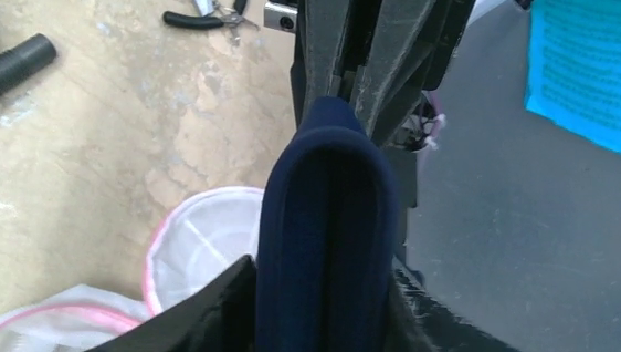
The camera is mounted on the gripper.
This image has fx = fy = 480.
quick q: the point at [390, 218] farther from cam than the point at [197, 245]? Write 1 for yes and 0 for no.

0

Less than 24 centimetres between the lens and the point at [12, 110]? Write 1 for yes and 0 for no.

0

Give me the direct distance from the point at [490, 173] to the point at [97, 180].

about 40.7 centimetres

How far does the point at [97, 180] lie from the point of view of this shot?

about 40.8 centimetres

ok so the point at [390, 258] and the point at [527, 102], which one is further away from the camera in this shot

the point at [527, 102]

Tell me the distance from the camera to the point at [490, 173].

about 53.8 centimetres

